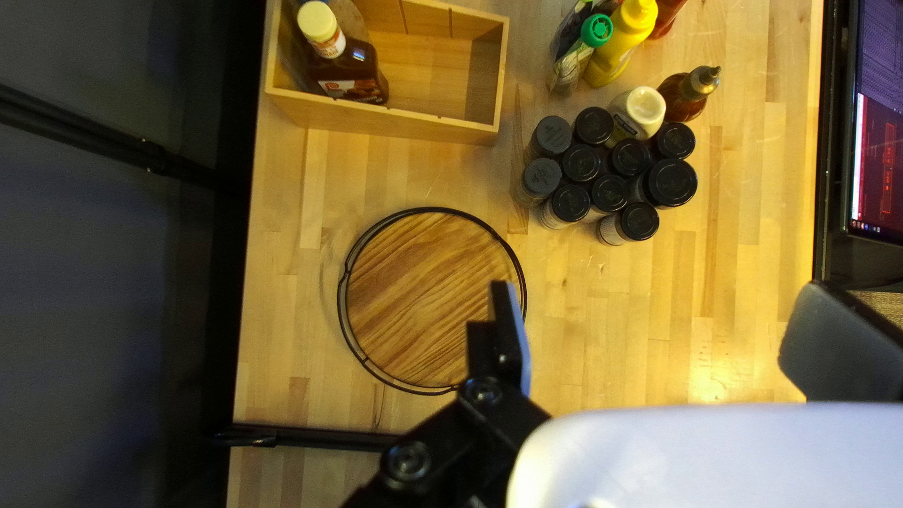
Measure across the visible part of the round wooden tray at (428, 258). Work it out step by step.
Physical span ~ 24.5 cm
Edges: (361, 363), (488, 225)
Span in the image = sqrt((488 - 361)**2 + (363 - 225)**2) = 188 px
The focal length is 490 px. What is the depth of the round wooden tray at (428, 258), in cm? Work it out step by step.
Distance from the camera = focal length * physical span / span in the image = 490 * 24.5 / 188 = 63.9 cm
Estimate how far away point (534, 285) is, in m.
0.67
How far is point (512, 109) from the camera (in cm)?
67.7
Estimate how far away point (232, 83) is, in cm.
91.1
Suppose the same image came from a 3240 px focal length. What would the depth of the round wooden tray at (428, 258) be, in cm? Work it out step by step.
Distance from the camera = focal length * physical span / span in the image = 3240 * 24.5 / 188 = 422.2 cm
